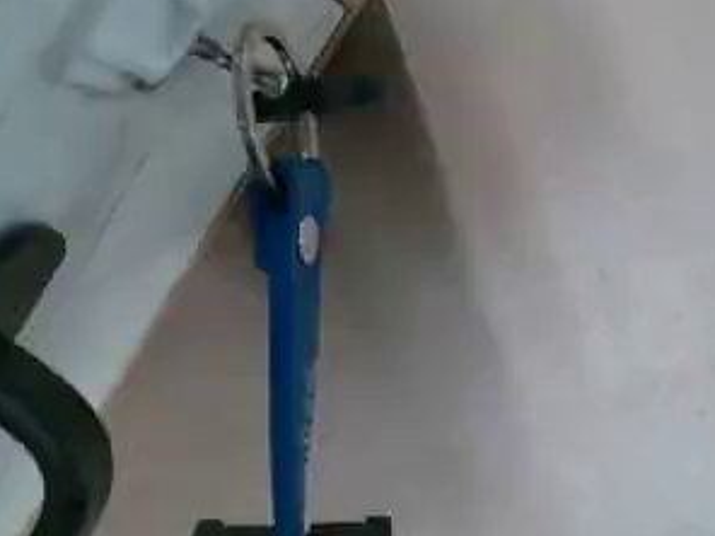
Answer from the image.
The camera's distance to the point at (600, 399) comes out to two hundred ninety millimetres.
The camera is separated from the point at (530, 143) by two hundred eighty millimetres.
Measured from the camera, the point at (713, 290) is two hundred eighty millimetres away.
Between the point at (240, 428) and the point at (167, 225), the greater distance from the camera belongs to the point at (240, 428).
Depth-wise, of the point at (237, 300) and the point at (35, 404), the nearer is the point at (35, 404).
